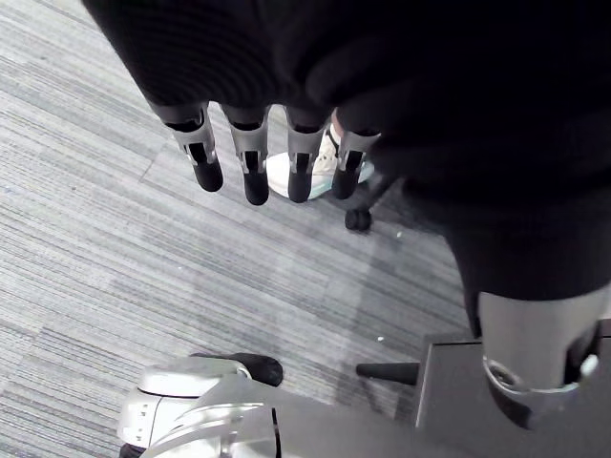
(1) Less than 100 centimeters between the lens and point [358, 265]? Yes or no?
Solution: Yes
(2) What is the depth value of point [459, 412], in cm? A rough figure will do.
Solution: 32
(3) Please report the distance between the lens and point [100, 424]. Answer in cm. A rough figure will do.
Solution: 49
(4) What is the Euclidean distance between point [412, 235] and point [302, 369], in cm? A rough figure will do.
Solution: 47
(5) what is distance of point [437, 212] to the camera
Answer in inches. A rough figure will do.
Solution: 2
